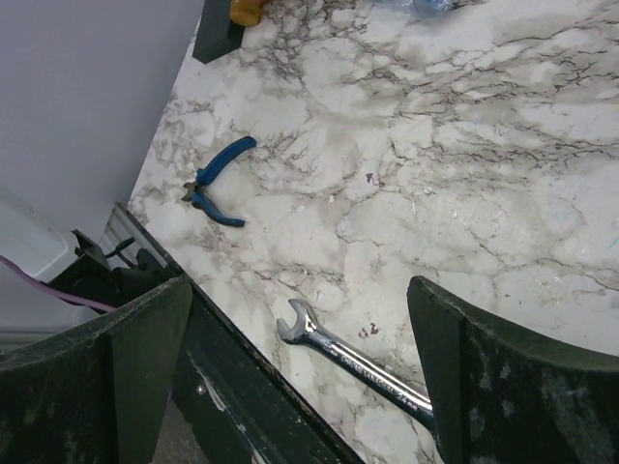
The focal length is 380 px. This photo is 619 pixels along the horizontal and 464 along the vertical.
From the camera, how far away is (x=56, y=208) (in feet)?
2.272

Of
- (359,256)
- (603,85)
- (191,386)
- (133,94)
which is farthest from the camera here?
(133,94)

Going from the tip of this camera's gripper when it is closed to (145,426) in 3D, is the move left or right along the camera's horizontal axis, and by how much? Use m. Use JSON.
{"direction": "left", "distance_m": 0.042}

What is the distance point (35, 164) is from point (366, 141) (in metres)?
0.604

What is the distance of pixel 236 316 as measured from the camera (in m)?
0.436

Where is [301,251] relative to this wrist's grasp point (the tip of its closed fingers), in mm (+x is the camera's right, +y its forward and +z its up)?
(-6, 238, 2)

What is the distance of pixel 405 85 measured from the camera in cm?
34.4

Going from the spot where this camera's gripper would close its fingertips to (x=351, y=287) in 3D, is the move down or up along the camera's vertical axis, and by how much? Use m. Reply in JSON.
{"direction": "down", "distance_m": 0.027}

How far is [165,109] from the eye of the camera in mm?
696

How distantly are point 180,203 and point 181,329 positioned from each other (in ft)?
1.564

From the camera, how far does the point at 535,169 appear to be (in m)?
0.256

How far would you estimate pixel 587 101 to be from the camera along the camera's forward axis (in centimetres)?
24.4

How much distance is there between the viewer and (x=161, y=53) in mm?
707

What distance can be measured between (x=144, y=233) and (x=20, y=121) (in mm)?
268

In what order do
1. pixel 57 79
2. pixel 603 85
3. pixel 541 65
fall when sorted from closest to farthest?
pixel 603 85, pixel 541 65, pixel 57 79

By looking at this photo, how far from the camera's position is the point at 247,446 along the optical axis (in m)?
0.378

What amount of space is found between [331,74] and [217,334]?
32.5 centimetres

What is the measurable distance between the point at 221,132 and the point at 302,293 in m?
0.290

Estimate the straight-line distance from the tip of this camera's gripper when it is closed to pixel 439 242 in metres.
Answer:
0.176

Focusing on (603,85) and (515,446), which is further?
(603,85)

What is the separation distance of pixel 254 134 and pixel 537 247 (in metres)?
0.355

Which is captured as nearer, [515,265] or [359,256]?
[515,265]

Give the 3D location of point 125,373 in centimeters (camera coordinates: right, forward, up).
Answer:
(-4.8, 9.7, -3.6)

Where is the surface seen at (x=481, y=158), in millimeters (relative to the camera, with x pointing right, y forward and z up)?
(126, 283, 58)

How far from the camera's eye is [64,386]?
0.241 ft

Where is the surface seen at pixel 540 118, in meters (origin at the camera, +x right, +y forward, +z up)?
(0.158, 0.261, 0.081)
